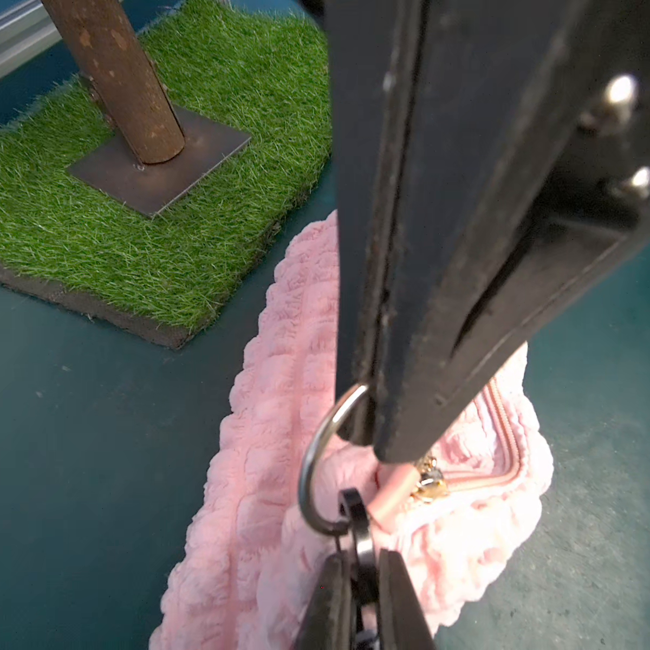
Give the end-effector-frame move to the pale-pink bubble-textured bag at (243, 578), all three parts.
1.6 inches to the left, 1.1 inches down, 0.4 inches forward

